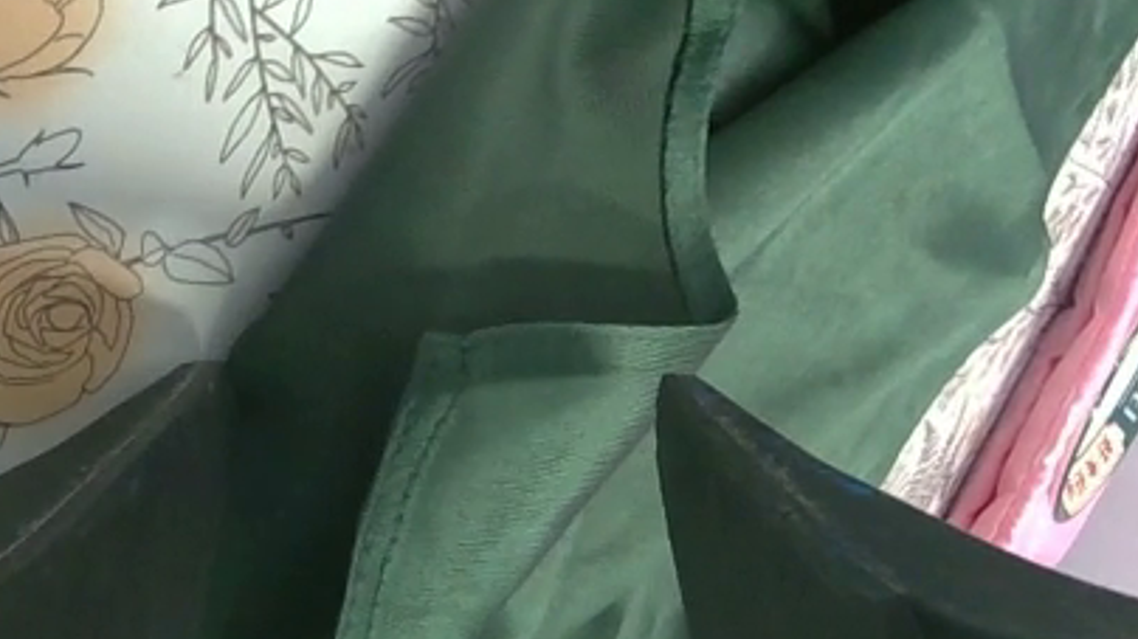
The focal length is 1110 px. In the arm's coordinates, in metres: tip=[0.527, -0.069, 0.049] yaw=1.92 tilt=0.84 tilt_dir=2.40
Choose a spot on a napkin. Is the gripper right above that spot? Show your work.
Napkin: at (753, 220)
Going straight down, the gripper lands at: (420, 380)
Gap right in the picture ≈ 0.078 m
Gap up in the picture ≈ -0.003 m
Picture right, in the arm's axes = (cos(yaw), sin(yaw)) = (cos(1.92), sin(1.92)) = (-0.342, 0.940)
Picture up, in the arm's axes = (-sin(yaw), cos(yaw)) = (-0.940, -0.342)
Move = gap right × picture right + gap up × picture up = 0.078 × (-0.342, 0.940) + (-0.003) × (-0.940, -0.342) = (-0.024, 0.074) m
Goal = tip + move = (0.527, -0.069) + (-0.024, 0.074) = (0.503, 0.005) m
Length of the move = √((-0.024)² + 0.074²) = 0.078 m
Lined up (within 0.02 m)? 0.078 ≥ 0.02, so no
